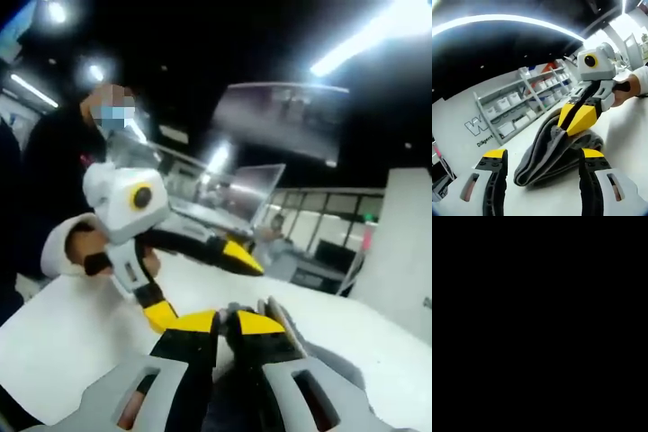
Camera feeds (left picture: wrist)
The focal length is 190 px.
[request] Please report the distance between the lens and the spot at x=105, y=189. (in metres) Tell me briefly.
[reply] The estimated depth of the spot at x=105, y=189 from the camera is 0.138 metres.
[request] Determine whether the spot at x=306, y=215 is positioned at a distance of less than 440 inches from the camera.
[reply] yes
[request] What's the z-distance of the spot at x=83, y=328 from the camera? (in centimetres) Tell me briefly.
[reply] From the lens, the spot at x=83, y=328 is about 12.9 centimetres away.
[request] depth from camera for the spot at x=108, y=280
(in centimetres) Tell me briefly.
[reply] Relative to the camera, the spot at x=108, y=280 sits at a depth of 23.5 centimetres.
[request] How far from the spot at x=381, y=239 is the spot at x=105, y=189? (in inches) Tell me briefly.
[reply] The distance separating the spot at x=105, y=189 and the spot at x=381, y=239 is roughly 116.2 inches.
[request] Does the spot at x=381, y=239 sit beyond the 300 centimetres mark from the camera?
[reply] no
